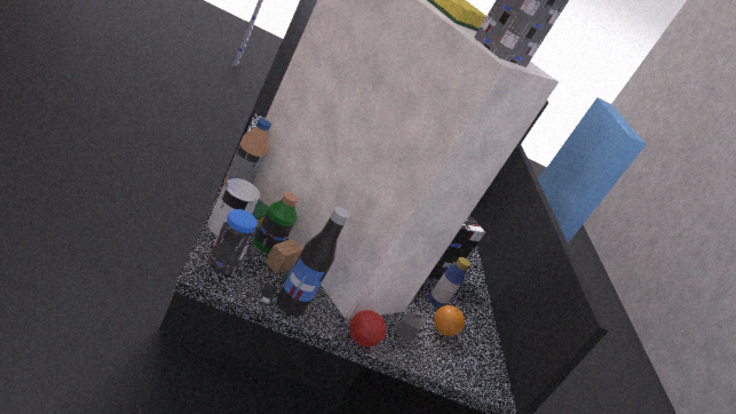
Q1. Depth comparison between the can located at (232, 199) and pixel (521, 1): which is farther? Format: JSON
A1. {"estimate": "can located at (232, 199)"}

Q2. Pixel (460, 254) vs the sponge located at (454, 7): is the first one farther from the camera? Format: JSON
A2. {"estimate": true}

Q3. which of the cube located at (409, 327) and pixel (430, 281) does the camera see from farther away
Format: JSON
A3. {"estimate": "pixel (430, 281)"}

Q4. I need the actual distance from the can located at (232, 199) to the bottle located at (277, 223), not the on-screen one. I need it in m. Round it. Format: JSON
A4. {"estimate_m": 0.1}

Q5. Which sits further from the lens, pixel (333, 383) or the bottle located at (277, 223)? Format: JSON
A5. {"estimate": "pixel (333, 383)"}

